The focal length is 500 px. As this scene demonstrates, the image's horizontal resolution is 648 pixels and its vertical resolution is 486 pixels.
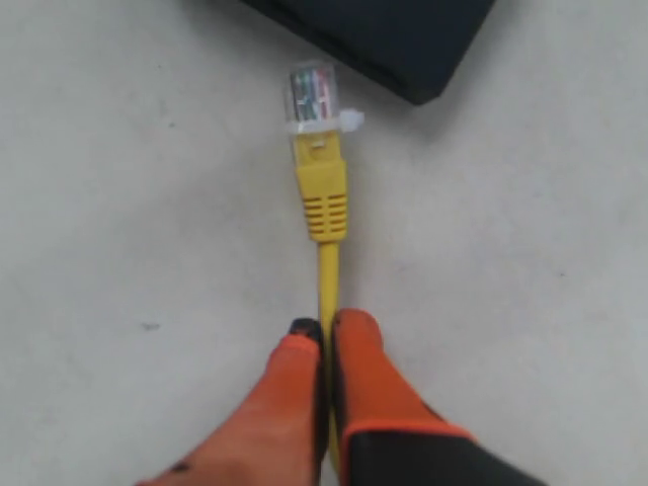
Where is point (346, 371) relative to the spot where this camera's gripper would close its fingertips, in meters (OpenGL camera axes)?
(0.003, 0.007, 0.030)

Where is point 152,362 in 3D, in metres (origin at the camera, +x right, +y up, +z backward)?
(-0.049, -0.040, -0.143)

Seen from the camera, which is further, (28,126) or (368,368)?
(28,126)

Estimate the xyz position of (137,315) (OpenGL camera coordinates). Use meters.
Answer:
(-0.053, -0.026, -0.142)

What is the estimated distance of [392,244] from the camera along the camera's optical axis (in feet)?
0.467

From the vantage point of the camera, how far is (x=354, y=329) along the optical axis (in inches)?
4.22

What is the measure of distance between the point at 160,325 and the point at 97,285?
2.1 centimetres

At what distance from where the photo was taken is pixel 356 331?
0.106m

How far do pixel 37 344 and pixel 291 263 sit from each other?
75 millimetres

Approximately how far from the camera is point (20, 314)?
5.55 inches

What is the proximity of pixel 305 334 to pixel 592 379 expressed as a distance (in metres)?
0.097

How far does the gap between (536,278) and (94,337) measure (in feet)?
0.417

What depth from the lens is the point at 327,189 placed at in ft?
0.373

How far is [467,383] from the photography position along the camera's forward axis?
0.485ft

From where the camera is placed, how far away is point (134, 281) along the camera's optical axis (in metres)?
0.141

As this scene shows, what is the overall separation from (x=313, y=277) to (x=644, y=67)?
0.109 meters

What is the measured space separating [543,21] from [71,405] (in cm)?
17.0

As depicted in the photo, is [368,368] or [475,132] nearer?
[368,368]

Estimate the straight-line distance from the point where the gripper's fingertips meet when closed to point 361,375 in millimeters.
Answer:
34

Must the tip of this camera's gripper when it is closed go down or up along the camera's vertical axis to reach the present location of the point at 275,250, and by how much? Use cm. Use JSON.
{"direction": "up", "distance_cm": 2.6}

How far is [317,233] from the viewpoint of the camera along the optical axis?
117mm

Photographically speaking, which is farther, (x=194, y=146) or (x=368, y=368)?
(x=194, y=146)

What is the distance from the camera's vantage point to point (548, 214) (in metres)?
0.143

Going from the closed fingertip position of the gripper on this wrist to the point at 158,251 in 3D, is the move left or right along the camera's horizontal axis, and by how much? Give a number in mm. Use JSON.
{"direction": "left", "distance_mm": 48}

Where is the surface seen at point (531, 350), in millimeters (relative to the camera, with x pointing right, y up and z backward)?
(61, -38, -147)
